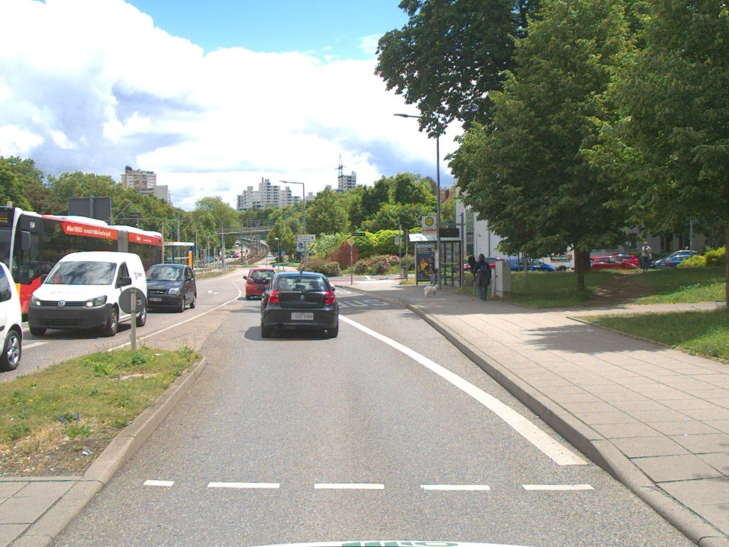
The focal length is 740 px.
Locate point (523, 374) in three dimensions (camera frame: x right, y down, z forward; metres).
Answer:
(2.09, 1.27, 9.71)

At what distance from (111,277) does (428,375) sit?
32.2 ft

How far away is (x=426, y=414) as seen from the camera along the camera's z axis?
7843 mm

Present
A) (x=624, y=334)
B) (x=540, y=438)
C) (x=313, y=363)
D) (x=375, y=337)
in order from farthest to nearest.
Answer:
1. (x=375, y=337)
2. (x=624, y=334)
3. (x=313, y=363)
4. (x=540, y=438)

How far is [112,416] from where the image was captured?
6.81 m

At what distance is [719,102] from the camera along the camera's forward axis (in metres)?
14.1

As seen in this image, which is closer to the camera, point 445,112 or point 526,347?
point 526,347

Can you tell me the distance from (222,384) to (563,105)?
1608 centimetres

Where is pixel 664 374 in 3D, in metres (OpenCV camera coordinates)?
(3.80, 1.22, 9.35)

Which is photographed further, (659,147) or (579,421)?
(659,147)

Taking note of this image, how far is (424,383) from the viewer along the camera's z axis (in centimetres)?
987

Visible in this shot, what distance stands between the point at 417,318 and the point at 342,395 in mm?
12414

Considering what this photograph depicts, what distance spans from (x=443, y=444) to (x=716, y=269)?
29.5 m

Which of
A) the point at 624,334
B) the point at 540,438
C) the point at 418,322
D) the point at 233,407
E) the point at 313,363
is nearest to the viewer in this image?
the point at 540,438

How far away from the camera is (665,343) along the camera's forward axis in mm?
12376

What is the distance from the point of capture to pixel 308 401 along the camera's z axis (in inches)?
339

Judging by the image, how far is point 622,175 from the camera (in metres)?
16.5

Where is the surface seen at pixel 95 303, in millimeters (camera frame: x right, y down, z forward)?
(-5780, 622, 15817)

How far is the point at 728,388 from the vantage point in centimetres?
826

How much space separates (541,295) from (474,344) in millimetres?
13035

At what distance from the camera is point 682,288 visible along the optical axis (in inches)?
932

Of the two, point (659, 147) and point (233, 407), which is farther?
point (659, 147)

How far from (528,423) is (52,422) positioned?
4.48m
